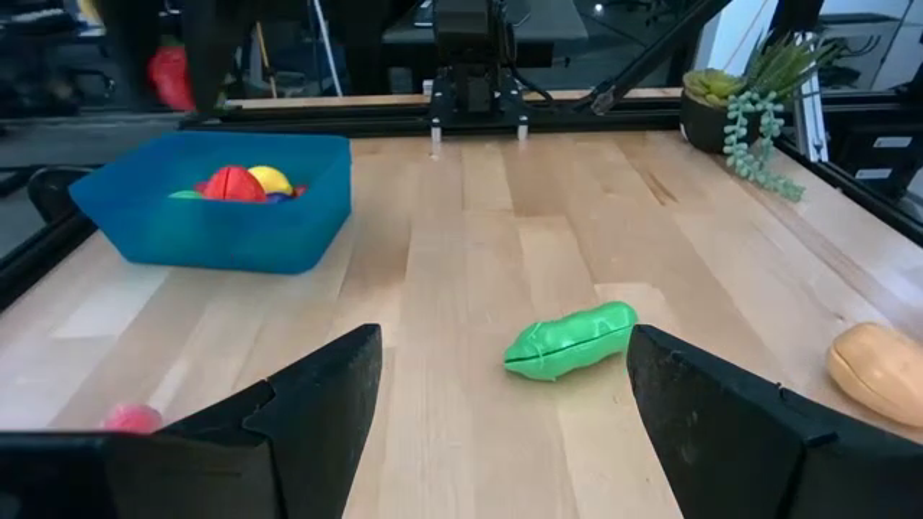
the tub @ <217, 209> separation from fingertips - 29.1 centimetres.
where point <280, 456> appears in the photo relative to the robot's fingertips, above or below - Below.
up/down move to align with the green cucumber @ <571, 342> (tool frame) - 7.7 centimetres down.
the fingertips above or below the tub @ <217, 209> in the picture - Below.
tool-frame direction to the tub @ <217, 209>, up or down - Down.
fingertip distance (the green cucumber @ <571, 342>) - 16.5 centimetres.
